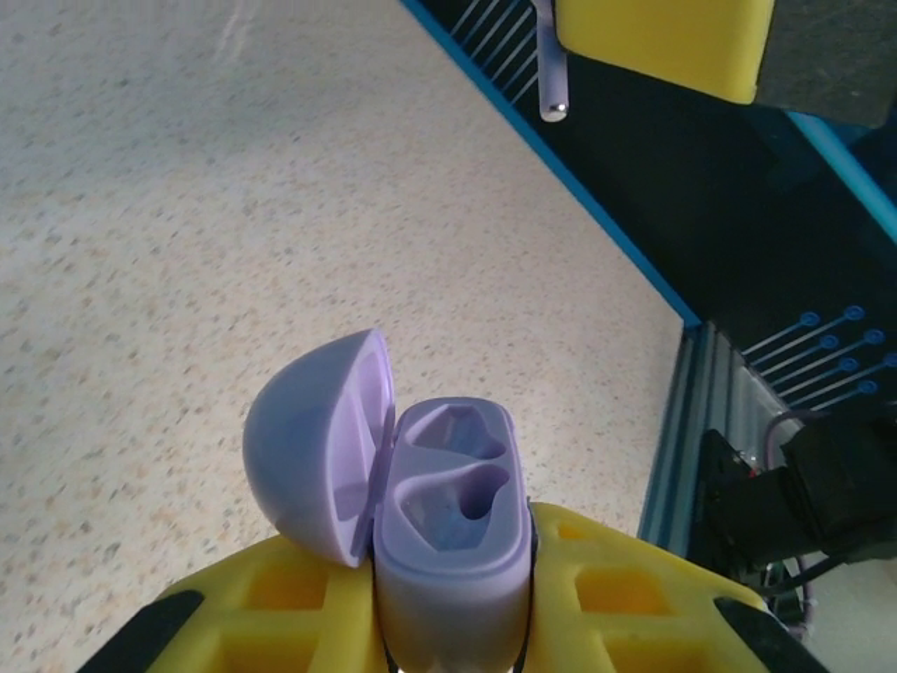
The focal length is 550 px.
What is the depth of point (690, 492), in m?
0.448
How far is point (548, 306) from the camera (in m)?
0.459
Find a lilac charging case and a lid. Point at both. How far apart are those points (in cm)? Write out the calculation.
Lilac charging case: pixel (428, 490), depth ≈ 7.7 cm
Lid: pixel (318, 424), depth ≈ 6.6 cm
Offset across the image ≈ 1.7 cm
Depth offset = 7.7 − 6.6 = 1.1 cm
Distance = √(offset across the image² + depth offset²) = √(1.7² + 1.1²) = 2.0 cm
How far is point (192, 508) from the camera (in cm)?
21.2
